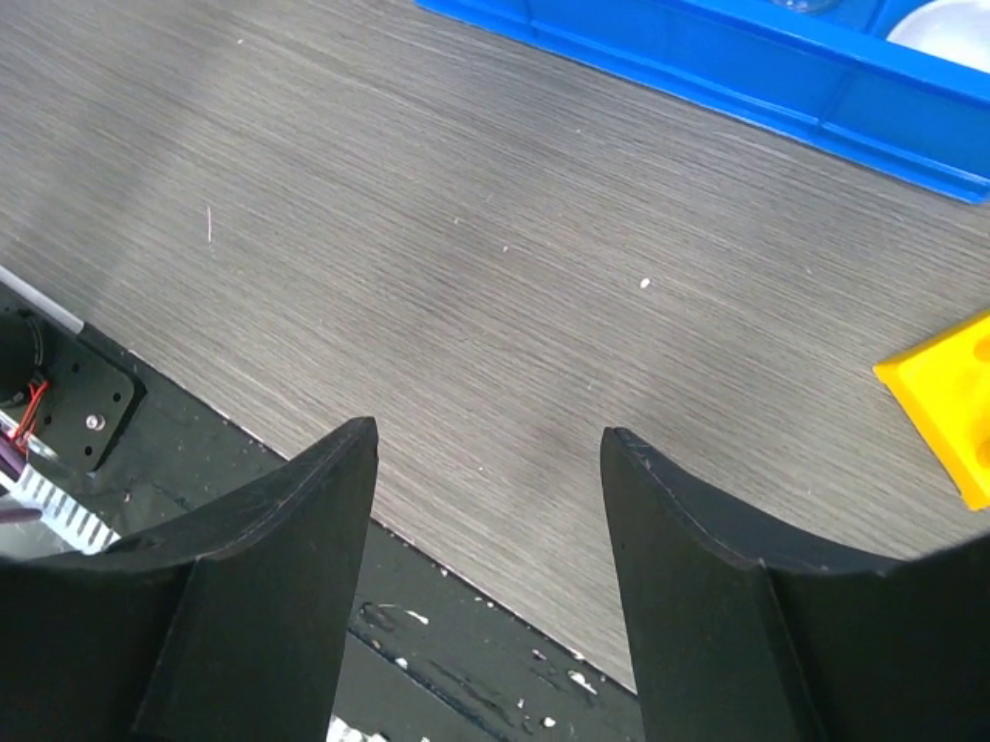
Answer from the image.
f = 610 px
- claw tip to the blue bin at column 823, row 81 distance: 23.5 centimetres
